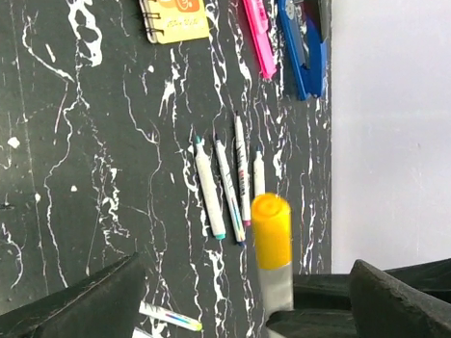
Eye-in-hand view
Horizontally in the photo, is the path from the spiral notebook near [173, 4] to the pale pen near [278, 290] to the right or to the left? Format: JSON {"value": "right"}
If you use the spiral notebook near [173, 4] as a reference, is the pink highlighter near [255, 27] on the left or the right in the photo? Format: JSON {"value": "right"}
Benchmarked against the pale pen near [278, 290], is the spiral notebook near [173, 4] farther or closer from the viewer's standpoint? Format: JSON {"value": "farther"}
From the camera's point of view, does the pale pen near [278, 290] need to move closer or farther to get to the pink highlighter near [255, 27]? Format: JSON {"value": "farther"}
